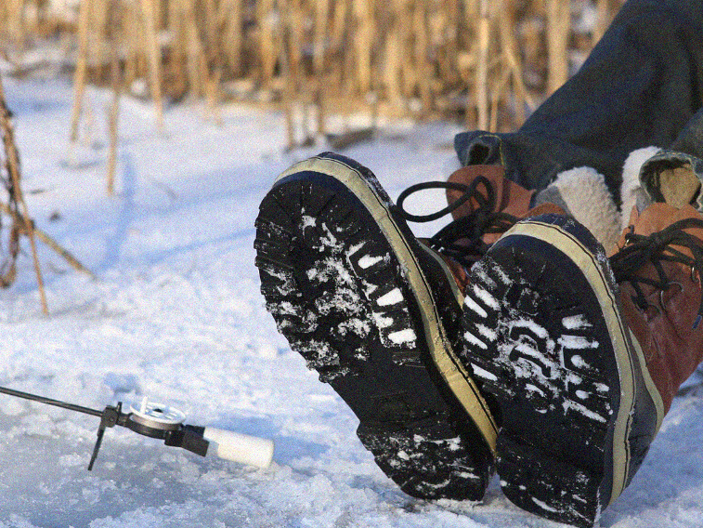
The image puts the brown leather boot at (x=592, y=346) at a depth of 1.02 m.
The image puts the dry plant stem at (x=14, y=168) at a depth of 1.65 m.
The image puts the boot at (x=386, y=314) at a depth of 1.09 m.
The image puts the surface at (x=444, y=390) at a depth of 1.11 m.
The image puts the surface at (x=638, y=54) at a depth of 1.42 m.
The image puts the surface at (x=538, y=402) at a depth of 1.06 m.
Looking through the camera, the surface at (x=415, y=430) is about 1.13 m away.
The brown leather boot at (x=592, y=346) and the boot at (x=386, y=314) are 0.17 m apart.
